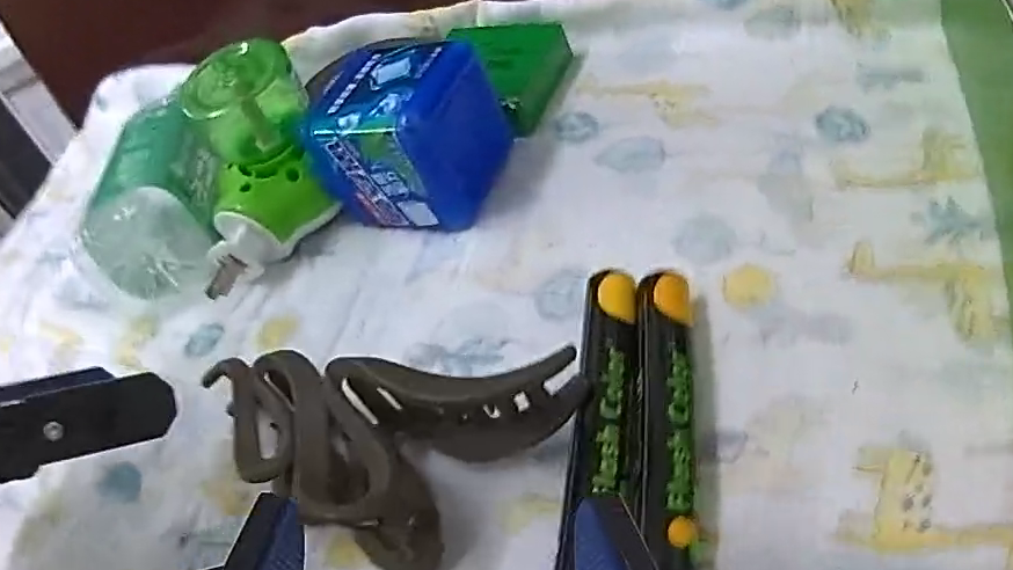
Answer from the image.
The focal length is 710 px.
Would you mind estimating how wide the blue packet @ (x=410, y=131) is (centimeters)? Looks like 7.8 cm.
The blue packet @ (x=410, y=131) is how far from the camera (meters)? Approximately 0.227 m.
